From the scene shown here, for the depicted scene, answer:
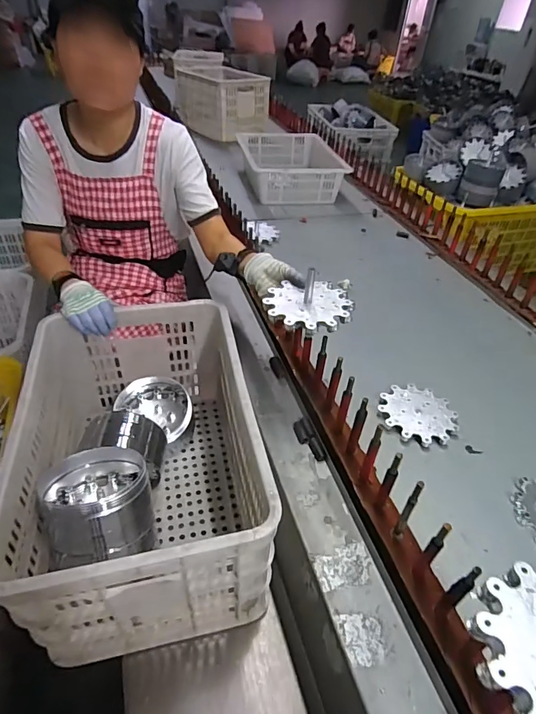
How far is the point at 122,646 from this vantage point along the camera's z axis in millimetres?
672

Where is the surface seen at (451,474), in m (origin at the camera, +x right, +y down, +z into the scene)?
(0.317, 0.203, 0.753)

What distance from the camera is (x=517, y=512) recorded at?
2.272 feet

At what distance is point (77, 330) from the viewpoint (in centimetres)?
86.3

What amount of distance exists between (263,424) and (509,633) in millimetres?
492

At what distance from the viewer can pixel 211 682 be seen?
64.5cm

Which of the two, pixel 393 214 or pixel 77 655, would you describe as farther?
pixel 393 214

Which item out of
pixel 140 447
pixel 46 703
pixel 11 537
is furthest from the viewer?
pixel 46 703

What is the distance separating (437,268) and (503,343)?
0.347m

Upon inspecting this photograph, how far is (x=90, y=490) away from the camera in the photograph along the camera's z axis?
29.24 inches

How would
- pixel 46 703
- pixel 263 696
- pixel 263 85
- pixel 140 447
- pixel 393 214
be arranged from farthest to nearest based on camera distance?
pixel 263 85 > pixel 393 214 > pixel 46 703 > pixel 140 447 > pixel 263 696

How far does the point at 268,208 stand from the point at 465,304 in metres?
0.787

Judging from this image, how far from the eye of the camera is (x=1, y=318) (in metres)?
2.062

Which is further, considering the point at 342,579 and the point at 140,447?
the point at 140,447

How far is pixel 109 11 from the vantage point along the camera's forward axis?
78.2 centimetres

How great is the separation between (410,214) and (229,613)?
1.343 m

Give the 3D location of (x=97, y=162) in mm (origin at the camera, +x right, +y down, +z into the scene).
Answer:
(-383, -439, 982)

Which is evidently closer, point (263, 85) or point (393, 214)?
point (393, 214)

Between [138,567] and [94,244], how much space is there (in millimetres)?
826

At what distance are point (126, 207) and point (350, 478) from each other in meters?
0.803

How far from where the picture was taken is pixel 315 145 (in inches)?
75.45

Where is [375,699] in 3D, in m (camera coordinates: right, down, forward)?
(0.123, 0.394, 0.501)

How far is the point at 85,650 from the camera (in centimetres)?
64.4
